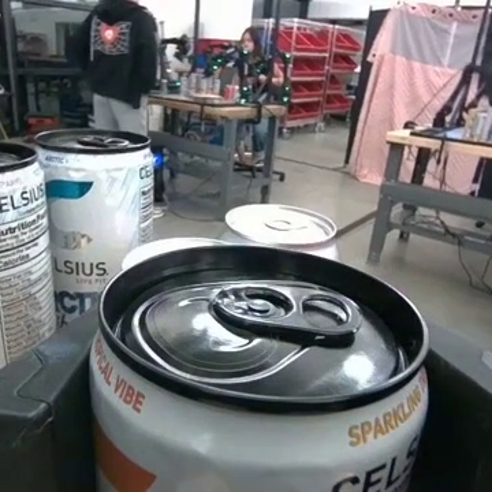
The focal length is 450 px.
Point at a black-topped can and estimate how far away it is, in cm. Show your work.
Pixel: (260, 349)
Endpoints: (92, 368), (421, 368)
Span in the image = 421 - 92 = 329 px
True span ≈ 5.0 cm
Depth = focal length · true span / span in the image = 450 · 5.0 / 329 = 6.8 cm
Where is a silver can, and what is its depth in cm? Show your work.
Pixel: (265, 224)
Endpoints: (226, 218), (334, 236)
Span in the image = √((334 - 226)² + (236 - 218)²) = 109 px
True span ≈ 5.2 cm
Depth = focal length · true span / span in the image = 450 · 5.2 / 109 = 21.5 cm
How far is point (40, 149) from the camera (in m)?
0.195
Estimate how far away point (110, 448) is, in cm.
6.5
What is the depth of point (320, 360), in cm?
6.6
